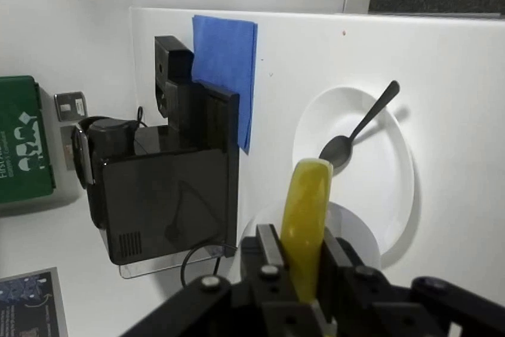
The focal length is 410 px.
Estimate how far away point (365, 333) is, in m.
0.110
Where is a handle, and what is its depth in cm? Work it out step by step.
Pixel: (306, 218)
Edge pixels: (281, 226), (323, 232)
Size in the image = √((323 - 281)² + (232 - 226)²) = 42 px
Physical size ≈ 1.6 cm
Depth = focal length × physical size / size in the image = 410 × 1.6 / 42 = 15.6 cm
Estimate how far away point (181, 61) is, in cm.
80.6
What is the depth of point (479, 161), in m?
0.320
